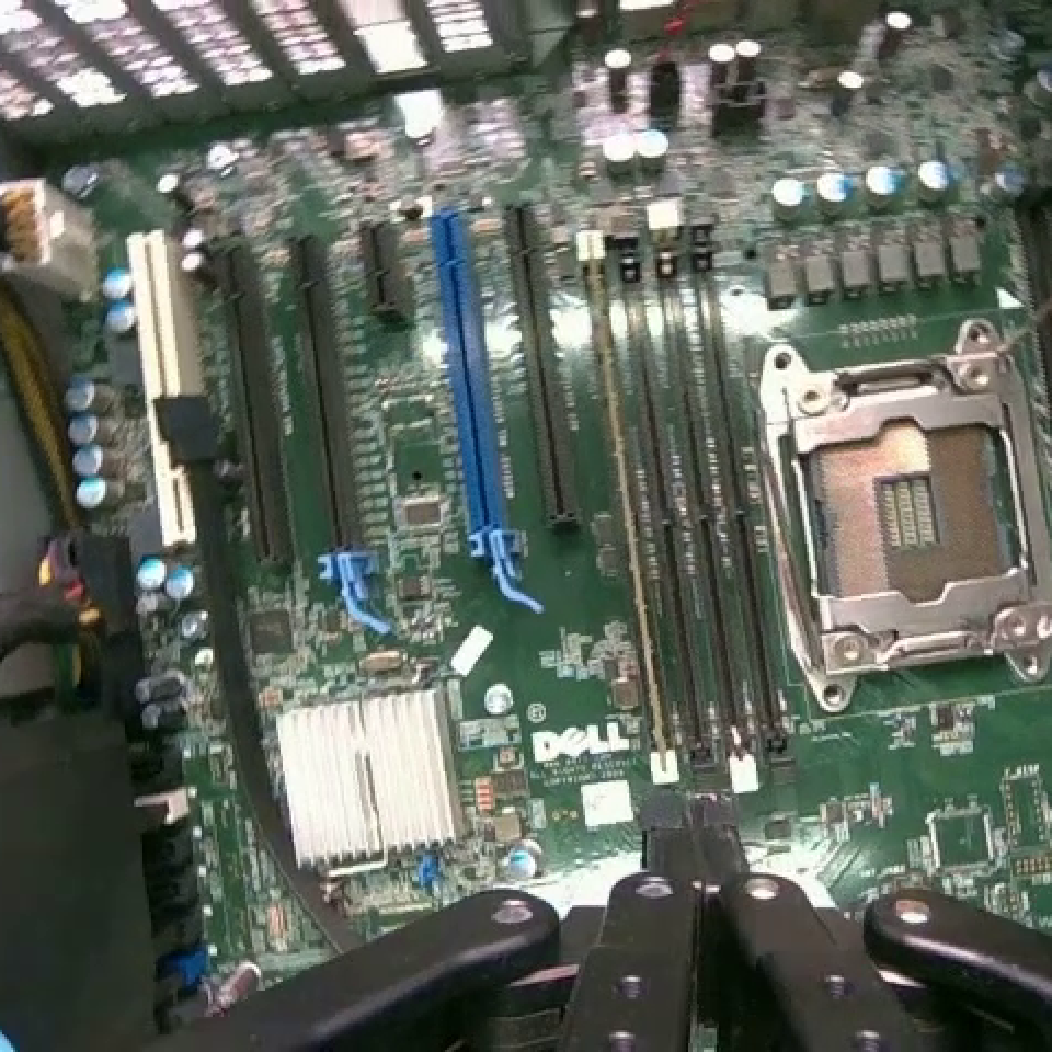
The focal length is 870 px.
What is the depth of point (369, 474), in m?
0.25
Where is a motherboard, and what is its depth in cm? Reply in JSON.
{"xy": [667, 461], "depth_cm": 24.2}
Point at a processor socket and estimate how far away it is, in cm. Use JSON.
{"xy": [906, 513], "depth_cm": 24.0}
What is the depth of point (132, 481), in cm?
24.5
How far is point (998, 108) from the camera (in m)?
0.25
